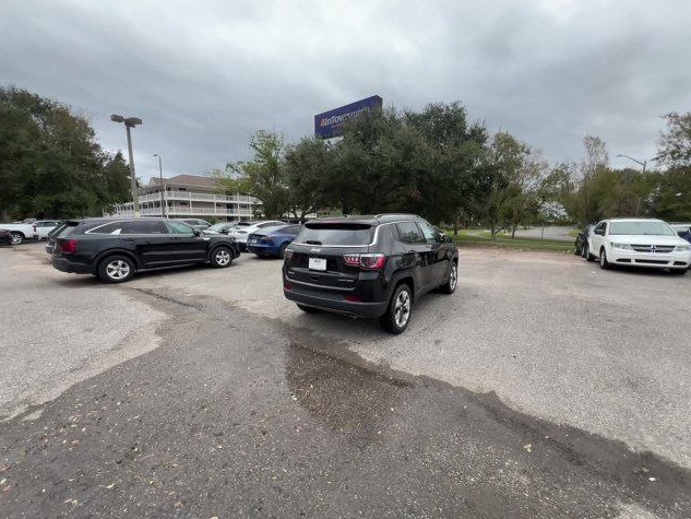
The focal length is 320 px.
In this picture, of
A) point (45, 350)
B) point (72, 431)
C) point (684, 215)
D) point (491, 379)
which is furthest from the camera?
point (684, 215)

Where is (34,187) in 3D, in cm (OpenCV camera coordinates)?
(-2672, -621, 2737)

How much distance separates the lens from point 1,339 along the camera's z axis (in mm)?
4354

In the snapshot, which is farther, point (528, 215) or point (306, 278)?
point (528, 215)

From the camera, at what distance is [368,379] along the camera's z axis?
335 centimetres

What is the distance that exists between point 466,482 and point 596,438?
1.23 meters

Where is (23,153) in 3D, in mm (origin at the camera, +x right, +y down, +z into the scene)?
(-26802, -8834, 26530)

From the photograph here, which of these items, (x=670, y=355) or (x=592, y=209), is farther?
(x=592, y=209)

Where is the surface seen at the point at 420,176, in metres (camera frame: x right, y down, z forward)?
(4.42, -4.86, 18.57)

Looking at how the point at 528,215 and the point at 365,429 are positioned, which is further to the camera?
the point at 528,215

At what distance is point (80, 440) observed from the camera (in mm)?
2421

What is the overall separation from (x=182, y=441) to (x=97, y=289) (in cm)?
673

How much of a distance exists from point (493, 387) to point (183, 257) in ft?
29.3

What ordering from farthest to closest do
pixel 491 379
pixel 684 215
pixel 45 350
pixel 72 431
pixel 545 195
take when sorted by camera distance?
1. pixel 545 195
2. pixel 684 215
3. pixel 45 350
4. pixel 491 379
5. pixel 72 431

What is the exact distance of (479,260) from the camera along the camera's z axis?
12.5 meters

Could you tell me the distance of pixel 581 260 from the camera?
12.0 m

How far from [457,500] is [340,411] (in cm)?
115

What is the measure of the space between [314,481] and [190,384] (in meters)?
1.81

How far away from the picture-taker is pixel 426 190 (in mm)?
19415

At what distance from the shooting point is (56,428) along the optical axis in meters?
2.55

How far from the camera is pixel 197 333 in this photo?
4.58 m

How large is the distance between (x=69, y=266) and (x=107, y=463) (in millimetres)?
7254

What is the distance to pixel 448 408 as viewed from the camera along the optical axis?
284cm
